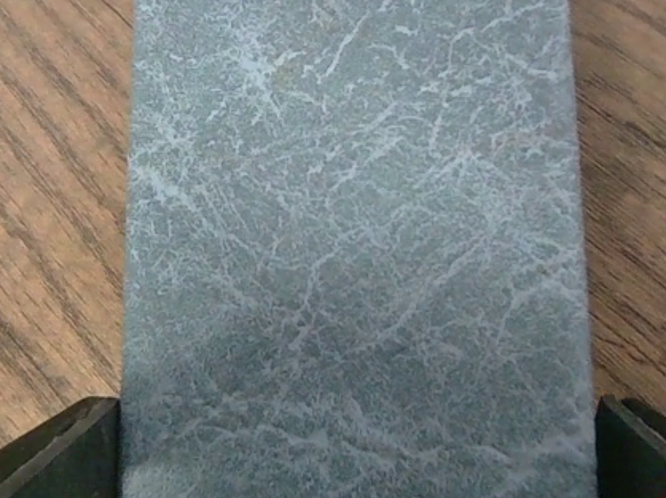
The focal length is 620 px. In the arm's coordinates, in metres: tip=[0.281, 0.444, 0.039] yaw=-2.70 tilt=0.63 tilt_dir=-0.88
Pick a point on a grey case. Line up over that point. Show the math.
Grey case: pixel (357, 387)
Spot straight below the gripper: (359, 435)
Offset right in the image ≈ 0.003 m
Offset up in the image ≈ 0.009 m
Image right, in the arm's axes = (cos(yaw), sin(yaw)) = (cos(-2.70), sin(-2.70)) = (-0.904, -0.427)
Image up, in the arm's axes = (-sin(yaw), cos(yaw)) = (0.427, -0.904)
Move = offset right × image right + offset up × image up = 0.003 × (-0.904, -0.427) + 0.009 × (0.427, -0.904) = (0.001, -0.009) m
New position = tip + move = (0.281, 0.444) + (0.001, -0.009) = (0.282, 0.435) m
Length of the move = √(0.001² + (-0.009)²) = 0.009 m
Lined up before moving (within 0.02 m)? 0.009 < 0.02, so yes
